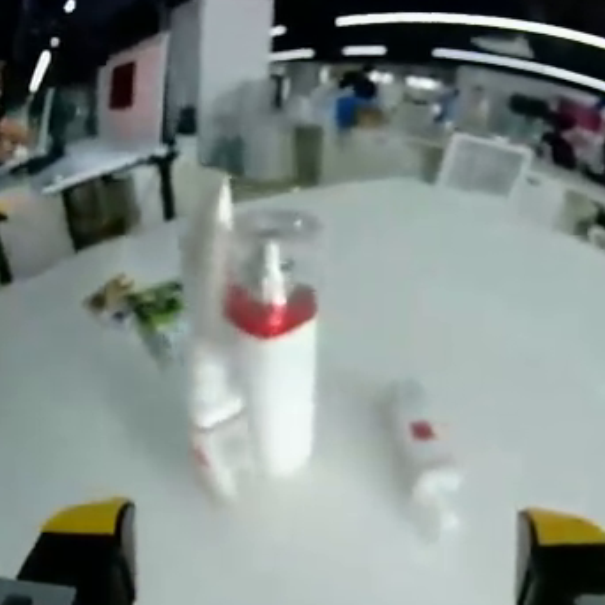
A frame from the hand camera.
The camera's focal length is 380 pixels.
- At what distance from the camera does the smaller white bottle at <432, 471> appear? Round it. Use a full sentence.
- The smaller white bottle at <432, 471> lies at roughly 22 cm from the camera.
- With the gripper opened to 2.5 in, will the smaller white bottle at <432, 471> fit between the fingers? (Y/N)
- Y.
